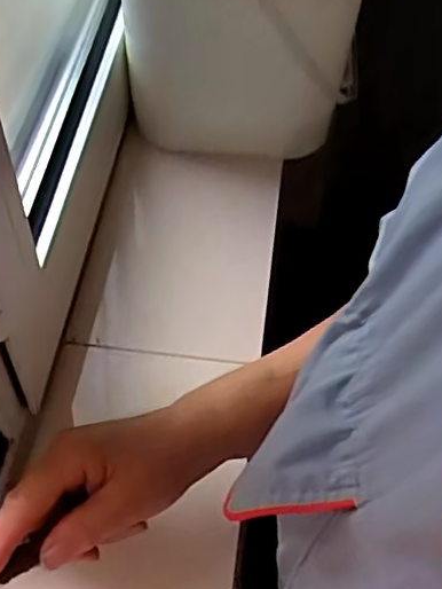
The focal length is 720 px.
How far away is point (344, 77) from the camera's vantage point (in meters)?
0.660

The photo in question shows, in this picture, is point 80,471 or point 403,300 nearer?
point 403,300

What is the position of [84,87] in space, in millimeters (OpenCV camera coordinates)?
(-106, -153, 580)

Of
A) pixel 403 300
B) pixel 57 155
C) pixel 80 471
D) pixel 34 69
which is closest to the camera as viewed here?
pixel 403 300

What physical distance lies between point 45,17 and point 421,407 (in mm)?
501

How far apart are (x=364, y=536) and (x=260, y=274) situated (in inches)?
26.23

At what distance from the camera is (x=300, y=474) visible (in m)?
0.292

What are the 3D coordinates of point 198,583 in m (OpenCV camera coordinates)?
(-0.013, 0.174, 0.412)

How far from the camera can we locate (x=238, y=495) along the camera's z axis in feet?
0.974

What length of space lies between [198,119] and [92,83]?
0.087 metres

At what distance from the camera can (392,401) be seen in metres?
0.289

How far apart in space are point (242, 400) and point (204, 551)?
0.103 meters

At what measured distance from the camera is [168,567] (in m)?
0.421

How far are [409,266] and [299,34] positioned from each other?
0.988 feet

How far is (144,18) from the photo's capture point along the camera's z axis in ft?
1.919

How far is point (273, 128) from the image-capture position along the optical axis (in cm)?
63.0

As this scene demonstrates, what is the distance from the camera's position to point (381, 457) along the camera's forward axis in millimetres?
280

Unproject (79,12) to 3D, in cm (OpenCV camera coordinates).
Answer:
(-12.4, -23.7, 66.8)

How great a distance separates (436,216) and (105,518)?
203 millimetres

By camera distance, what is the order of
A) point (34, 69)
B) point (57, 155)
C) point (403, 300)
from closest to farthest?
1. point (403, 300)
2. point (57, 155)
3. point (34, 69)

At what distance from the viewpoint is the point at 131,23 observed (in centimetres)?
59.3

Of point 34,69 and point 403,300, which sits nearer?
point 403,300
